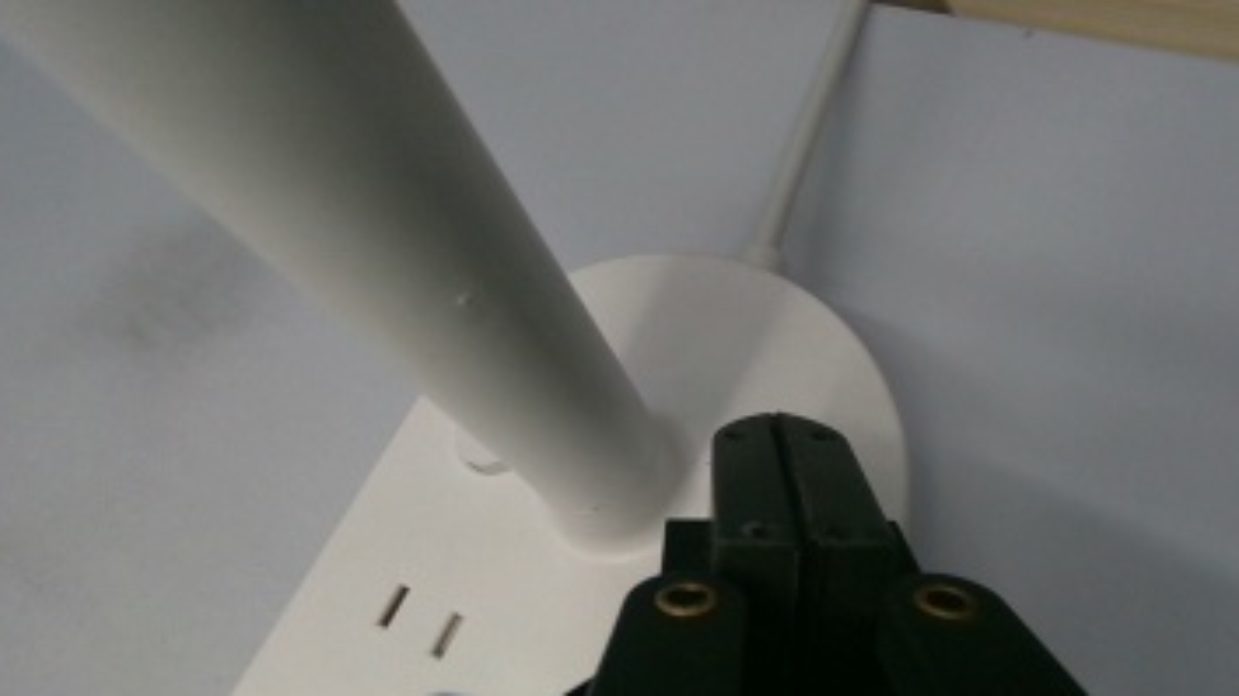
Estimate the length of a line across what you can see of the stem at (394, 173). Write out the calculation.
Actual size ≈ 2.0 cm
Edges: (298, 281), (457, 103)
Apparent size = sqrt((457 - 298)^2 + (281 - 103)^2) = 239 px
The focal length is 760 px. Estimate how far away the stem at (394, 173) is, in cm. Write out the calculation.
Distance = focal length * actual size / apparent size = 760 * 2.0 / 239 = 6.4 cm
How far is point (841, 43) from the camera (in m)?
0.209
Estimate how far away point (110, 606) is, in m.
0.190
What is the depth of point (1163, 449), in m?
0.148
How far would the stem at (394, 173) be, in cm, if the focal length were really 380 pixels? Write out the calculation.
Distance = focal length * actual size / apparent size = 380 * 2.0 / 239 = 3.2 cm
